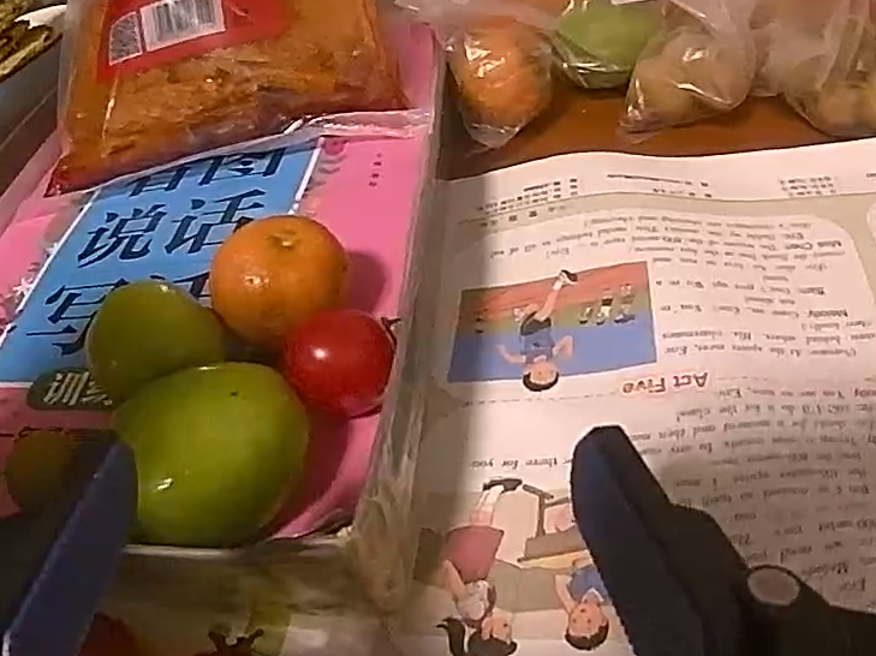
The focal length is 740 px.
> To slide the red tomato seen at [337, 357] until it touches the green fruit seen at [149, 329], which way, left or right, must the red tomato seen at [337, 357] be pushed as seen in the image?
left
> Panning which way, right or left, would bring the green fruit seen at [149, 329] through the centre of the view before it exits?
left
